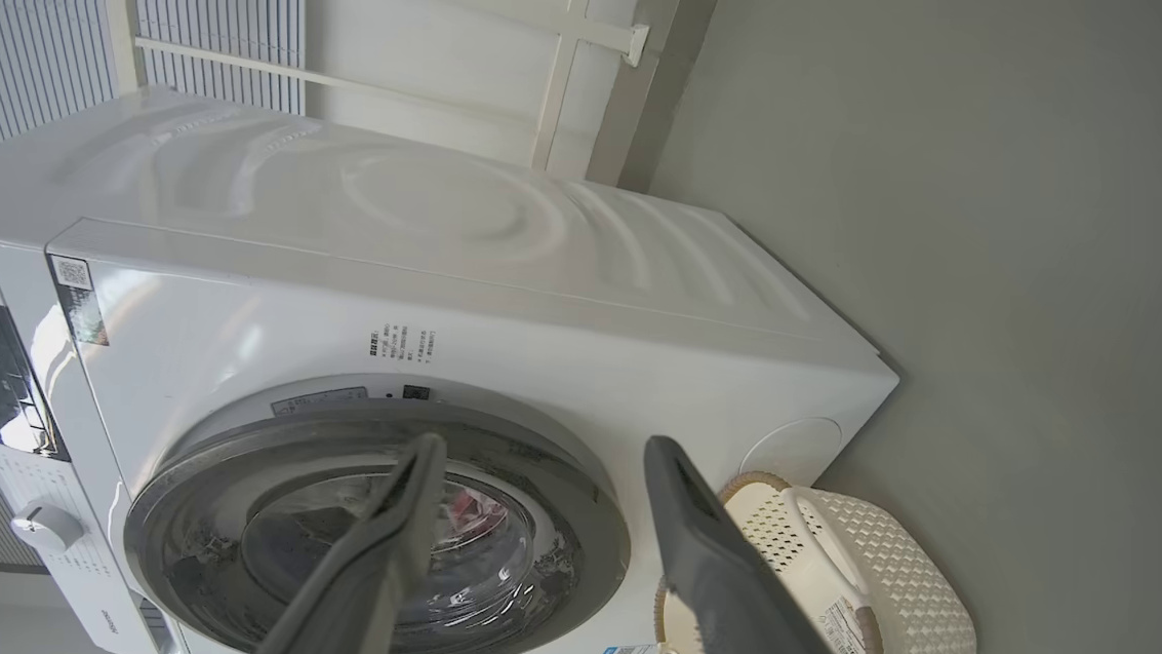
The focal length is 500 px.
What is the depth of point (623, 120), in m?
1.058
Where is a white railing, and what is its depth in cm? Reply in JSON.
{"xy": [576, 29], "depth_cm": 97.7}
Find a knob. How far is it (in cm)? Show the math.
Pixel: (48, 530)
Edges: (18, 514), (74, 542)
Apparent span = sqrt((74 - 18)^2 + (542 - 514)^2) = 63 px
Actual span: about 5.3 cm
Depth = focal length * actual span / apparent span = 500 * 5.3 / 63 = 42.1 cm
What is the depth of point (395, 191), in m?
0.520
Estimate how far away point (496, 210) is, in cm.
54.1
